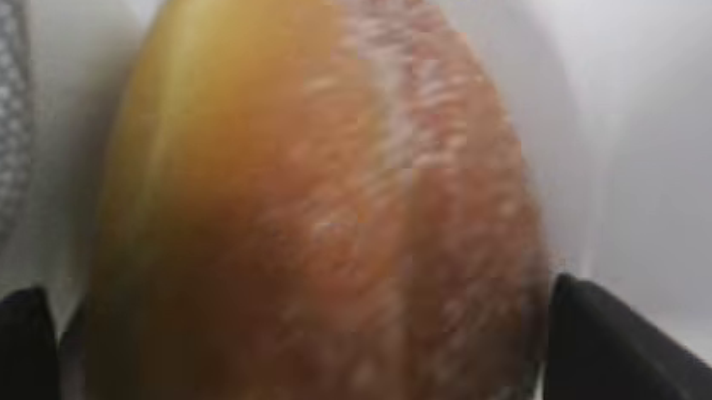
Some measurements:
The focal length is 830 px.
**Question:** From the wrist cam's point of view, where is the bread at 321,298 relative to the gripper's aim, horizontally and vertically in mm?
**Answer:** The offset is 2 mm to the right and 19 mm up.

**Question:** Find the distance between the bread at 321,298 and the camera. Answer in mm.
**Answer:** Close to 96 mm.

